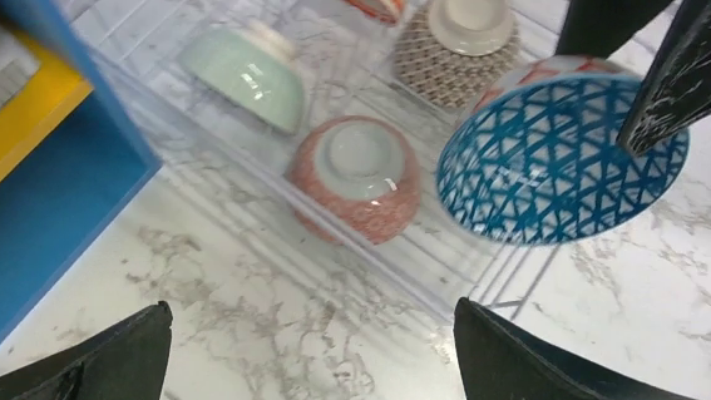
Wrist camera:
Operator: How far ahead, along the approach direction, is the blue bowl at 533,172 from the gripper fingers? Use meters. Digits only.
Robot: 0.122
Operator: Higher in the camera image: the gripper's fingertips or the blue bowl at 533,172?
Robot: the blue bowl at 533,172
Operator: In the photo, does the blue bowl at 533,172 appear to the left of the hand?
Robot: no
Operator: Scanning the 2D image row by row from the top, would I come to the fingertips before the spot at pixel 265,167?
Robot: no
